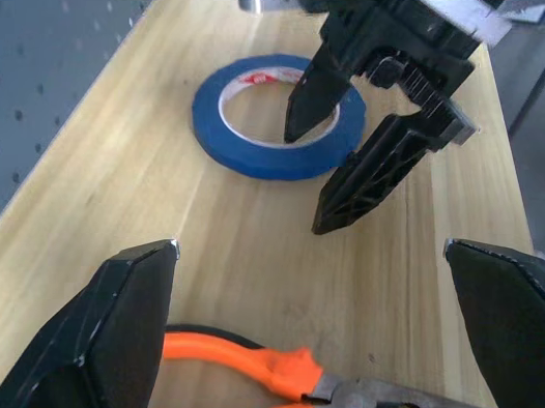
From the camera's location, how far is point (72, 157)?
252 millimetres

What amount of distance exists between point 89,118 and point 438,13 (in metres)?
0.22

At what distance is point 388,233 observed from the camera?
22.0 cm

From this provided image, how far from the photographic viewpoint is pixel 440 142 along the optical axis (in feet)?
0.54

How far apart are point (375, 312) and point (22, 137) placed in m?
0.21

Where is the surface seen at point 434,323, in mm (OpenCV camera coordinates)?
(77, 57, 190)

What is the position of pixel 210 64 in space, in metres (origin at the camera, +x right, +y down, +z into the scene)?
(-0.046, -0.104, 0.309)

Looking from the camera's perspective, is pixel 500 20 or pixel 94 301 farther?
pixel 500 20

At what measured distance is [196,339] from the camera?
16.7 centimetres

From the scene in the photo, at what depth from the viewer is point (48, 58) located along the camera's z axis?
0.25m

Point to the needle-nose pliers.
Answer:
[300, 382]

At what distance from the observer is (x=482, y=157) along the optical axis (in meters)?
0.26

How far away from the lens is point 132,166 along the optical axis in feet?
0.81

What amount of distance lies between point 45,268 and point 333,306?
14.5cm

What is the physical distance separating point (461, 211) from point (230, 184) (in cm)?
13.3

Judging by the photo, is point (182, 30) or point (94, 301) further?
point (182, 30)

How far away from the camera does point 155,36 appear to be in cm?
33.4

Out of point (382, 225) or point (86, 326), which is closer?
point (86, 326)
